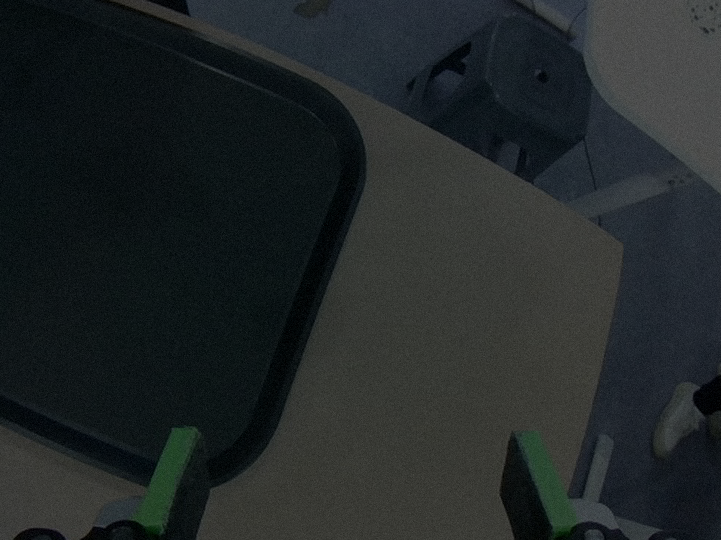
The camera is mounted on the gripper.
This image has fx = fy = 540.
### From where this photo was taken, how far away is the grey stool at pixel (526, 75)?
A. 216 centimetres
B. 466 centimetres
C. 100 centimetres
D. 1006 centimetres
C.

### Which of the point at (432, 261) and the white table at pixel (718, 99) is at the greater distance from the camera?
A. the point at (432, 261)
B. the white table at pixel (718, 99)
B.

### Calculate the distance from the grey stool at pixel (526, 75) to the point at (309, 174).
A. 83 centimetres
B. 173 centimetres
A.

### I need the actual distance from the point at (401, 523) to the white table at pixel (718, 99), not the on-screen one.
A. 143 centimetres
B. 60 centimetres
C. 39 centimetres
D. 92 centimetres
B.

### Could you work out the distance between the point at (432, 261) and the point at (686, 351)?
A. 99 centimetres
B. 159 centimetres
B.

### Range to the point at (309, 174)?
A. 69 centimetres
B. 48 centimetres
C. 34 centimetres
C.

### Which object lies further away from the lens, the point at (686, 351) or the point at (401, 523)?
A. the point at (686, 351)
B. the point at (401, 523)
A.

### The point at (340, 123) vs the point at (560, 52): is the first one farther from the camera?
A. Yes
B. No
B.

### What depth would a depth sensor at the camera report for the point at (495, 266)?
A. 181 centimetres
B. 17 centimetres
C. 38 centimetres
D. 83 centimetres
C.

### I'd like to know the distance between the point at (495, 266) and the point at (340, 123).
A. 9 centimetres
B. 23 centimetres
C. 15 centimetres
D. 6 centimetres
C.

